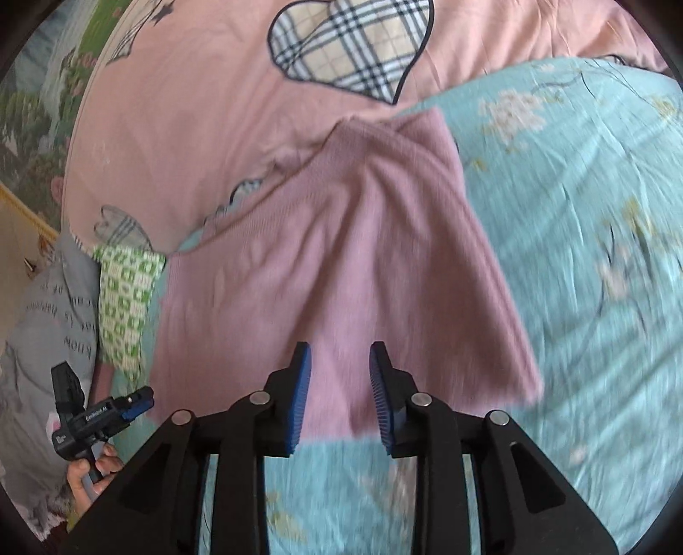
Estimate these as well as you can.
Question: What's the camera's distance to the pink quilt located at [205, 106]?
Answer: 9.2 in

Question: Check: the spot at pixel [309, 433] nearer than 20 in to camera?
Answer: yes

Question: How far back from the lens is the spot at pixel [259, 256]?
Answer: 10.2 in

